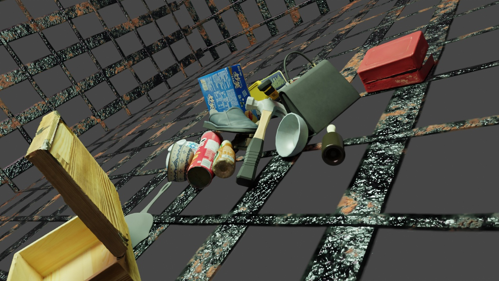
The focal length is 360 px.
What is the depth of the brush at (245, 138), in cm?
113.6
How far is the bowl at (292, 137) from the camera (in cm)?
85.1
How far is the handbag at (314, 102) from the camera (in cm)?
90.3
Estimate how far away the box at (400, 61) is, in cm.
93.8
